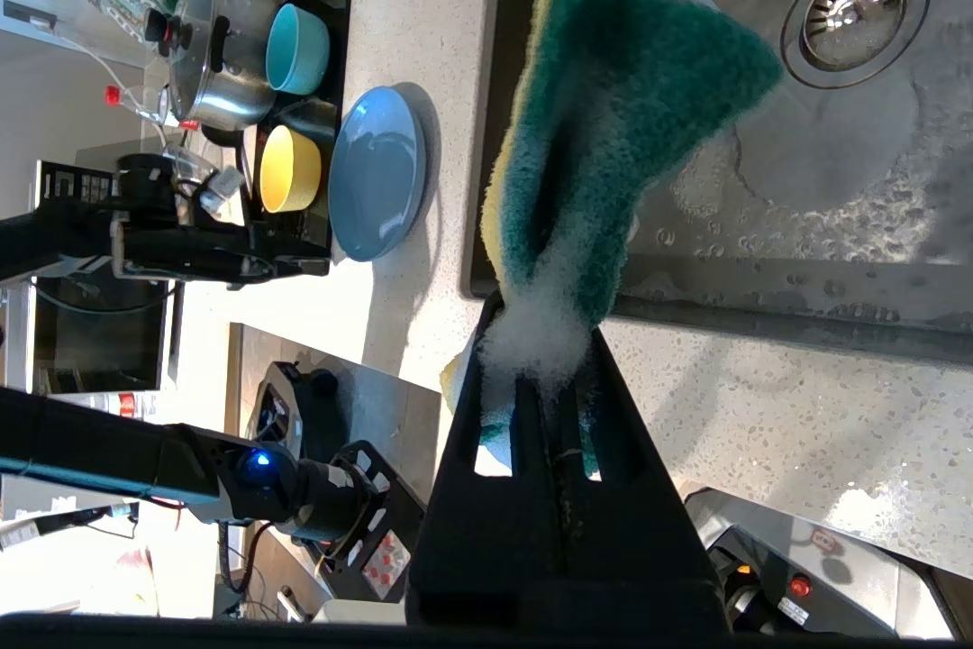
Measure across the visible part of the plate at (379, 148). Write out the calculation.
Physical span ≈ 20.0 cm
Edges: (367, 261), (387, 88)
Span in the image = √((387 - 367)² + (261 - 88)²) = 174 px
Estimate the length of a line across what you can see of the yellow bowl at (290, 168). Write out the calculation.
Physical span ≈ 10.8 cm
Edges: (290, 130), (290, 210)
Span in the image = 210 - 130 = 80 px
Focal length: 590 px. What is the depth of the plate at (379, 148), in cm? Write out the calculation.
Depth = focal length · physical span / span in the image = 590 · 20.0 / 174 = 67.8 cm
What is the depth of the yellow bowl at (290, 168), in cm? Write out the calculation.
Depth = focal length · physical span / span in the image = 590 · 10.8 / 80 = 79.7 cm
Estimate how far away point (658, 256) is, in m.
0.655
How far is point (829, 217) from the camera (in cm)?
52.3
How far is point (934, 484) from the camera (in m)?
0.299
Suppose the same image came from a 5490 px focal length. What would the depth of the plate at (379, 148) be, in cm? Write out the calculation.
Depth = focal length · physical span / span in the image = 5490 · 20.0 / 174 = 631.0 cm
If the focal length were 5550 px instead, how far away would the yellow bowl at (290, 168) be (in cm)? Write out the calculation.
Depth = focal length · physical span / span in the image = 5550 · 10.8 / 80 = 749.3 cm
